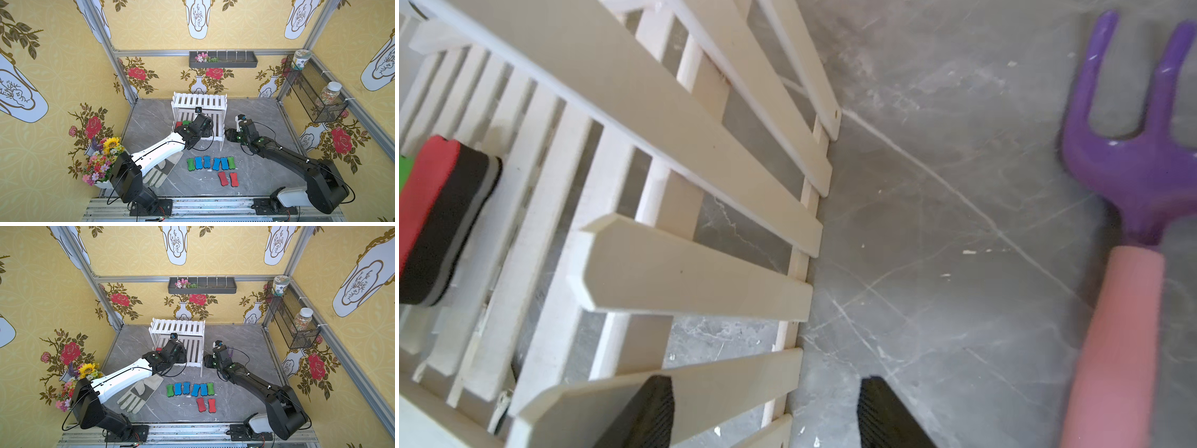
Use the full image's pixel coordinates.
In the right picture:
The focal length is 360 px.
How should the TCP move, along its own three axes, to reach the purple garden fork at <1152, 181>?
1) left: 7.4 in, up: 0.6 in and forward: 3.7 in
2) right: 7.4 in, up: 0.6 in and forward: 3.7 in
2)
